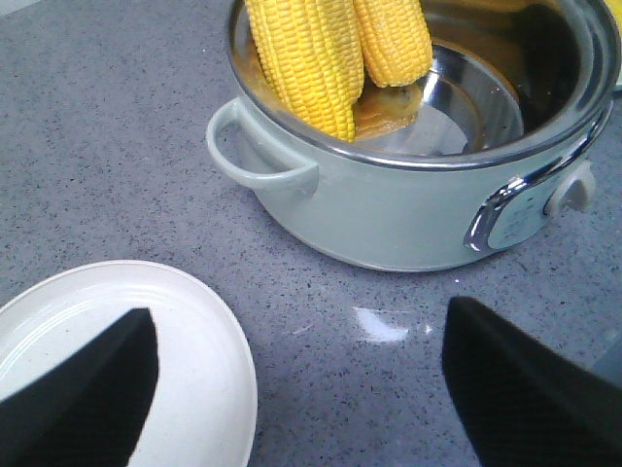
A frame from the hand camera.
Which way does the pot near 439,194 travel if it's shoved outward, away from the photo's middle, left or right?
Right
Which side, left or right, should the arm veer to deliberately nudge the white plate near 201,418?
Left
